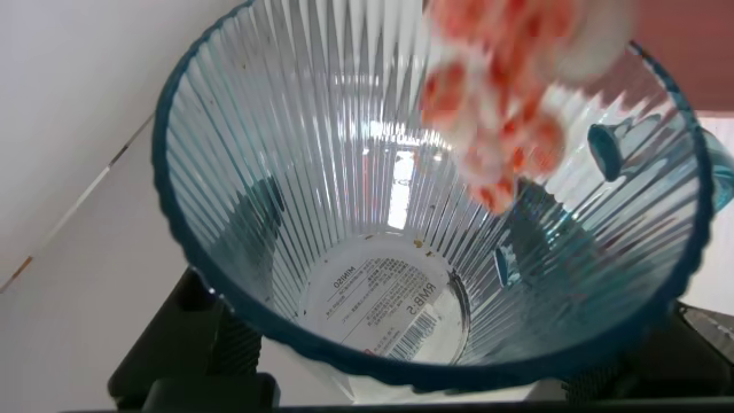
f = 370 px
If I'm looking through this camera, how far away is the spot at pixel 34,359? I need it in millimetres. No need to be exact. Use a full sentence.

The camera sees the spot at pixel 34,359 at a depth of 343 mm.

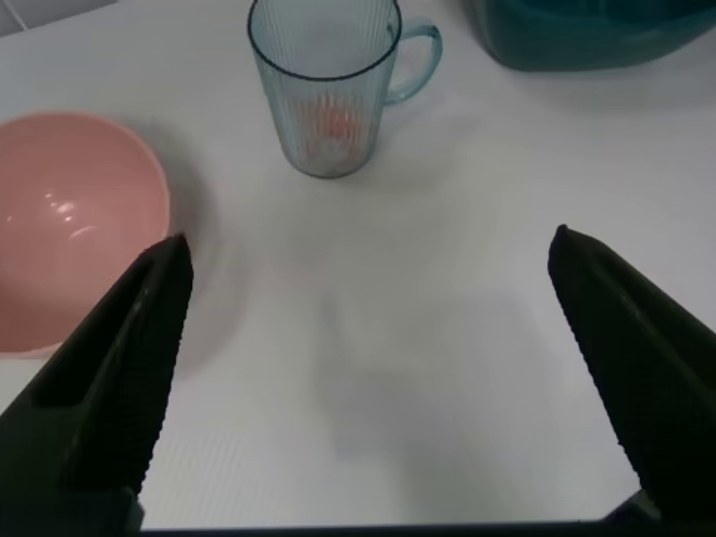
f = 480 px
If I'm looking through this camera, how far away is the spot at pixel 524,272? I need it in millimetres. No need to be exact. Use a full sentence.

The camera sees the spot at pixel 524,272 at a depth of 323 mm.

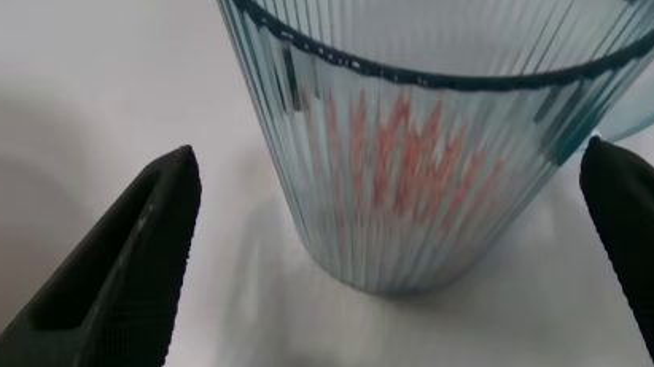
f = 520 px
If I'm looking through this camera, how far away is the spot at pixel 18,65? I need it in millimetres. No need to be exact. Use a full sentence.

The camera sees the spot at pixel 18,65 at a depth of 214 mm.

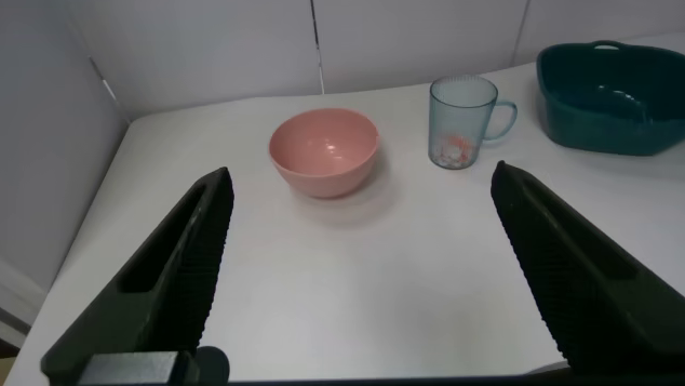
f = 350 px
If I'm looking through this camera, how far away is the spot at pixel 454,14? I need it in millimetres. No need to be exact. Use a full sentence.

The camera sees the spot at pixel 454,14 at a depth of 638 mm.

